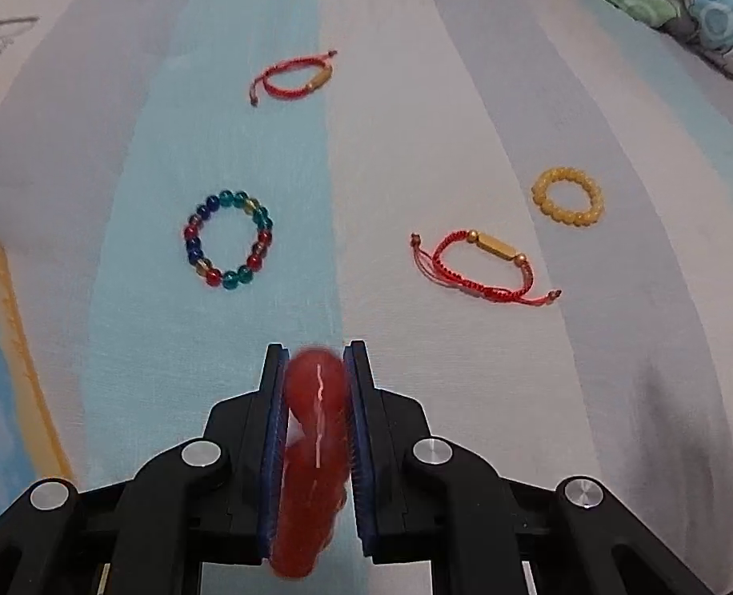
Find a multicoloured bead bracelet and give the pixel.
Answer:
(230, 239)

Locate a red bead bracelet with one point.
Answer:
(314,464)

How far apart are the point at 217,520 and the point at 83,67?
0.450m

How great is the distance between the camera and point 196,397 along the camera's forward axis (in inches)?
9.88

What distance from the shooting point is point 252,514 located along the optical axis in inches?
2.71

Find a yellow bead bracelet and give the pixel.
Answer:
[567,197]

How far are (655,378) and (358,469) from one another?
1.027ft

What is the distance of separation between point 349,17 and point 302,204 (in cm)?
27.8

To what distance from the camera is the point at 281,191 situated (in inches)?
12.84

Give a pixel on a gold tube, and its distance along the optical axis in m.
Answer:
(496, 246), 0.329 m

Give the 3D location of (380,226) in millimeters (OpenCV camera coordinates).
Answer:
(10, -47, 325)

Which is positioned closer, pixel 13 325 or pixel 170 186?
pixel 13 325

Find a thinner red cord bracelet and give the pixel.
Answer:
[294,79]

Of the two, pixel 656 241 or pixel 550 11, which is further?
pixel 550 11

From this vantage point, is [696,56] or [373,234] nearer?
[373,234]

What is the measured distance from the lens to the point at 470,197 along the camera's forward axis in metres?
0.354

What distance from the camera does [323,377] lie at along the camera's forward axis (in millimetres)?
113

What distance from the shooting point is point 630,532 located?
0.197 feet

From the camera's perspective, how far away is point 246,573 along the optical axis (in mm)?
215

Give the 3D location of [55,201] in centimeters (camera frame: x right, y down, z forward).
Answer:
(-21.3, -6.2, 28.6)

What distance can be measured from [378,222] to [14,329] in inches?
9.43

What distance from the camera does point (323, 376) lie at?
113 mm
